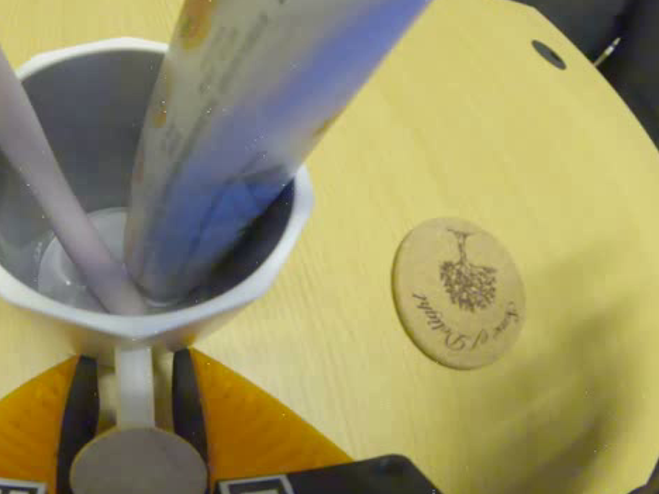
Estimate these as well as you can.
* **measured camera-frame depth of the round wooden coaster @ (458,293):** 10.3 in
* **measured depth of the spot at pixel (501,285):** 11.1 in
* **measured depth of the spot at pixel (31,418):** 3.5 in
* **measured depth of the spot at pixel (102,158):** 5.7 in
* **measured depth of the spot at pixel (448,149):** 12.8 in
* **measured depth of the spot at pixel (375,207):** 10.6 in
